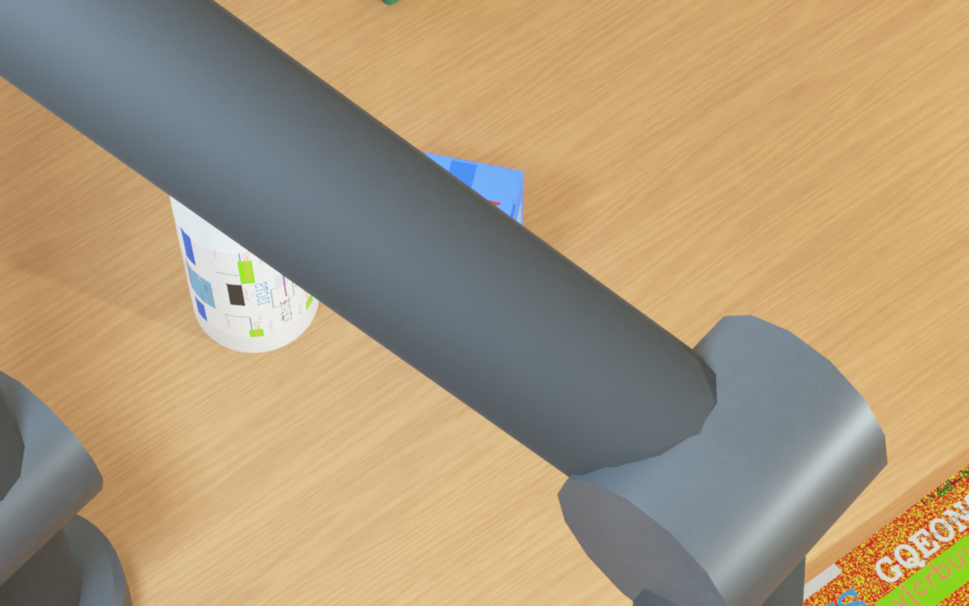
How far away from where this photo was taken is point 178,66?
63.8 cm

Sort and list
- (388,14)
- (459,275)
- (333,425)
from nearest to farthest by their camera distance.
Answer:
(459,275) → (333,425) → (388,14)

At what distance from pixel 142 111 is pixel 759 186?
1.923 ft

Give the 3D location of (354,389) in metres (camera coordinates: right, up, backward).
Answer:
(-0.058, -0.039, -1.134)

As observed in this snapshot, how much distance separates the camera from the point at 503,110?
1.206 metres

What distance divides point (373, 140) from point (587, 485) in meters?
0.109

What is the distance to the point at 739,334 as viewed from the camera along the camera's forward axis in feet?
2.279

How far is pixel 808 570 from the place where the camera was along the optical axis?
3.619 feet

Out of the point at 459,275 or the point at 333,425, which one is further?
the point at 333,425

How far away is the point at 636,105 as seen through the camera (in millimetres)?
1207

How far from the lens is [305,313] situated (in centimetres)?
113.7

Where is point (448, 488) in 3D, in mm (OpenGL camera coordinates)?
(-16, -82, -1110)

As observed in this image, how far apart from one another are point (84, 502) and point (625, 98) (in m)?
0.371

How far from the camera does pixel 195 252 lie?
107.7 centimetres

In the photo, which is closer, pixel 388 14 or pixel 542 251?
pixel 542 251

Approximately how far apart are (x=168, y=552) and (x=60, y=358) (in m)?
0.110

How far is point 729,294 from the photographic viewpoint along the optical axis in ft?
3.796

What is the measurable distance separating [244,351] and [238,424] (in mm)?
36

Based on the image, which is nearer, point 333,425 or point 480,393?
point 480,393

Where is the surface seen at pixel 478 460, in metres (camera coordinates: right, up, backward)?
(-0.003, -0.069, -1.117)

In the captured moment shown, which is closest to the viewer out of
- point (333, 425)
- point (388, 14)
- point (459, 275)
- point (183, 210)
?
point (459, 275)

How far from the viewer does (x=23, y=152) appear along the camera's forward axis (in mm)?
1195

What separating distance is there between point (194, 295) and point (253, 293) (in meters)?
0.040
